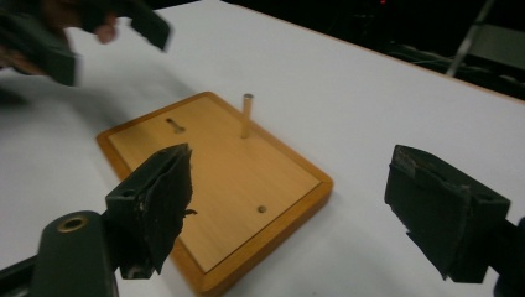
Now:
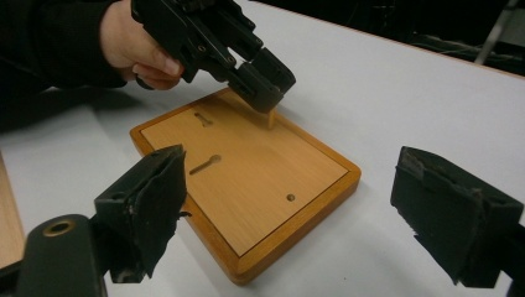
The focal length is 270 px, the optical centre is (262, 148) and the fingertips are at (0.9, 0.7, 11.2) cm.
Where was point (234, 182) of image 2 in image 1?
[204, 193]
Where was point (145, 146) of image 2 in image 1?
[112, 153]
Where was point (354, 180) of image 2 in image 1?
[326, 191]
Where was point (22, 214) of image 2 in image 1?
out of view
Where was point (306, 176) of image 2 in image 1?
[278, 187]
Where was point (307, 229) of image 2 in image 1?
[277, 243]
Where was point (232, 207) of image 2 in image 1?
[200, 219]
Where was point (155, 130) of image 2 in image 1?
[123, 136]
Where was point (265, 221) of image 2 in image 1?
[234, 234]
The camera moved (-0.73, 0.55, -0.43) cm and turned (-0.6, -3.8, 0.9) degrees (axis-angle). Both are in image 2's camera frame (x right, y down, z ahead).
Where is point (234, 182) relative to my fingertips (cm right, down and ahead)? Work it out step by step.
Match in image 1: (204, 193)
Lens distortion: small
Corrected for the turn = (204, 193) rotated by (0.6, 3.8, -0.9) degrees = (223, 190)
Shift in x = 223 - 234 = -11 px
Pixels from centre = 223 - 262 = -39 px
Depth = (focal length · move right - pixels from centre · move ahead) / shift = (270 · (-0.73) - (-39) · (-0.43)) / (-11) = (-197.1 - 16.77) / (-11) = -213.87 / (-11) = 19.4 cm
Right of the camera = (x - centre x) · depth / focal length = (234 - 262) · 19.4 / 270 = -2.0 cm
Down from the camera = (y - centre y) · depth / focal length = (182 - 148) · 19.4 / 270 = 2.4 cm
Offset = (right, down, depth) - fingertips = (-2.0, 2.4, 19.4) - (0.9, 0.7, 11.2) = (-2.9, 1.7, 8.2) cm
Between the fingers? no
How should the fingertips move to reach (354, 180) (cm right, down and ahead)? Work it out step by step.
Match in image 1: (326, 191)
Lens distortion: small
Corrected for the turn = (326, 191) rotated by (0.6, 3.8, -0.9) degrees = (346, 188)
Shift in x = 346 - 354 = -8 px, too small to triangulate
Estimated depth ≈ 19.6 cm
Right of the camera = (x - centre x) · depth / focal length = (354 - 262) · 19.6 / 270 = 6.7 cm
Down from the camera = (y - centre y) · depth / focal length = (180 - 148) · 19.6 / 270 = 2.3 cm
Offset = (right, down, depth) - fingertips = (6.7, 2.3, 19.6) - (0.9, 0.7, 11.2) = (5.8, 1.6, 8.4) cm
Between the fingers? no
